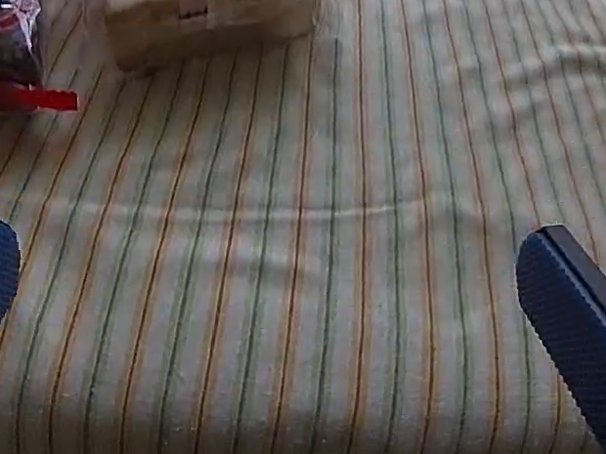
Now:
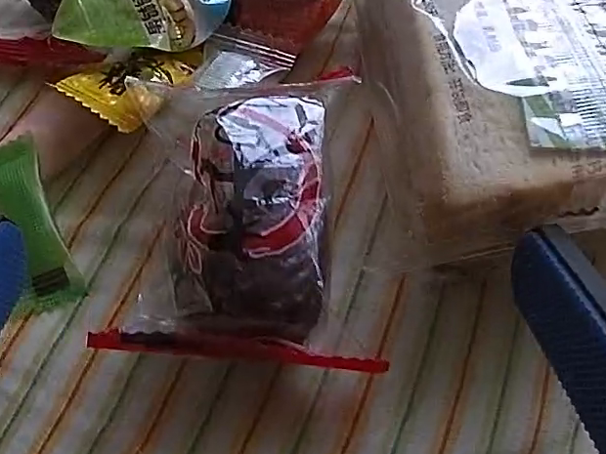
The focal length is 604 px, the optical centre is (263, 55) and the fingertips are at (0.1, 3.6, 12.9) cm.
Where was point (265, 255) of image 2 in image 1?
out of view
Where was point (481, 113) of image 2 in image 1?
out of view
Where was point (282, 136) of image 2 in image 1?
out of view
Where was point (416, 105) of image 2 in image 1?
out of view
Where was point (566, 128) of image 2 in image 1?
out of view
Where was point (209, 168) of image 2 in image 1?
out of view
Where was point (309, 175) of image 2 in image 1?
out of view
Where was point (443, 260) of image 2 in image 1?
[119, 56]
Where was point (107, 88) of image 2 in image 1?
out of view
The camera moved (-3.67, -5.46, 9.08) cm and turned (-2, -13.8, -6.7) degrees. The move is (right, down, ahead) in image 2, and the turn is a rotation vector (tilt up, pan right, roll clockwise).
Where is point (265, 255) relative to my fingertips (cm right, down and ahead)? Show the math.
Match in image 1: out of view, so can't triangulate
Depth ≈ 9.8 cm
Right of the camera = (x − centre x) × depth / focal length = (265 − 263) × 9.8 / 604 = 0.0 cm
Down from the camera = (y − centre y) × depth / focal length = (255 − 55) × 9.8 / 604 = 3.2 cm
From the fingertips = (right, down, depth) − fingertips = (0.0, 3.2, 9.8) − (0.1, 3.6, 12.9) = (-0.1, -0.4, -3.1) cm
Between the fingers? maybe
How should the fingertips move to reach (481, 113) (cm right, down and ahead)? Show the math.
Match in image 1: out of view, so can't triangulate
Depth ≈ 11.8 cm
Right of the camera ≈ 4.5 cm
Down from the camera ≈ 1.2 cm
From the fingertips = (right, down, depth) − fingertips = (4.5, 1.2, 11.8) − (0.1, 3.6, 12.9) = (4.4, -2.4, -1.1) cm
Between the fingers? no
